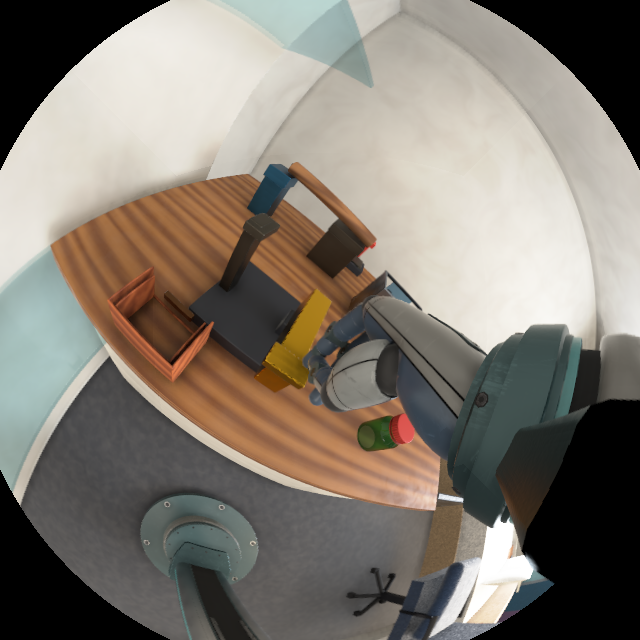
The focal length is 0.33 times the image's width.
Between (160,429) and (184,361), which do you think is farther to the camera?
(160,429)

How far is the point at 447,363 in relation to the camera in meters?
0.06

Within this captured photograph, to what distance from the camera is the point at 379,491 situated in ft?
0.99

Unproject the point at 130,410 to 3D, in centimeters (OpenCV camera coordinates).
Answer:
(-84.3, 40.3, 61.8)

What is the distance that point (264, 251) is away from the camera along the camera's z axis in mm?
458

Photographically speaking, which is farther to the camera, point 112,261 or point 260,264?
point 260,264

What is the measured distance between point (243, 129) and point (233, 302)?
5.428 ft

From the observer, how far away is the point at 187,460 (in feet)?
2.21

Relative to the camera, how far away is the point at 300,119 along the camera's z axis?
1.29 metres

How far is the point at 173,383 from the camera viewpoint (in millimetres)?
219

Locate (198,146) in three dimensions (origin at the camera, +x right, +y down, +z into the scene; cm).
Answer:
(-35.7, -50.9, 40.4)

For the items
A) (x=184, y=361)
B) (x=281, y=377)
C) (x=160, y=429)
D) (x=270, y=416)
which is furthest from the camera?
(x=160, y=429)

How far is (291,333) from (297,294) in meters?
0.24

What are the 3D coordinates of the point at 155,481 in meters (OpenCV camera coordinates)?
(-0.703, 0.691, 0.523)

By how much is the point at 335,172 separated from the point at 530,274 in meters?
2.23

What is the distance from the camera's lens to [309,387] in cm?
34.8

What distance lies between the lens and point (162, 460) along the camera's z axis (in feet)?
1.97

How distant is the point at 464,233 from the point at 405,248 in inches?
23.70

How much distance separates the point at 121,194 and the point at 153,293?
373mm

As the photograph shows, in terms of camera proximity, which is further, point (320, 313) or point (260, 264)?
point (260, 264)

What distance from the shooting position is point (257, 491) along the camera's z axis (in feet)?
2.53

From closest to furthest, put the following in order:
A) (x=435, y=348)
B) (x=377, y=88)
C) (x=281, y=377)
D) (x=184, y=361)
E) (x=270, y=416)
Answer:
1. (x=435, y=348)
2. (x=281, y=377)
3. (x=184, y=361)
4. (x=270, y=416)
5. (x=377, y=88)

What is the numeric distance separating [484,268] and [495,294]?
1.162 ft
